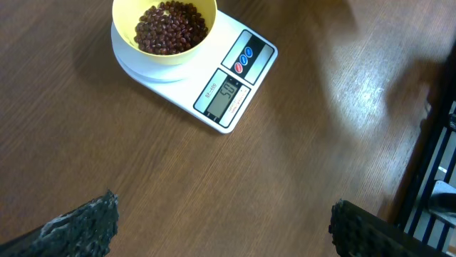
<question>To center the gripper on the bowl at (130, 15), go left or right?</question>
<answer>The answer is left.</answer>
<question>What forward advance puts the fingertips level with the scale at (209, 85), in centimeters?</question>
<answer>The scale at (209, 85) is 24 cm ahead.</answer>
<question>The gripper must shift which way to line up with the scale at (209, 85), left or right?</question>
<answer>Hmm, left.</answer>
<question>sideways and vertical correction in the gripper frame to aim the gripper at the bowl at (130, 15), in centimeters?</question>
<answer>You'd move 12 cm to the left and 7 cm up.</answer>
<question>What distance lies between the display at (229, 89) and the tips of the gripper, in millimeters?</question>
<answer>About 243 mm straight-line.</answer>
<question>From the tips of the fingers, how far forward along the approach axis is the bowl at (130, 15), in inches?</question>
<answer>Around 10 in to go.</answer>
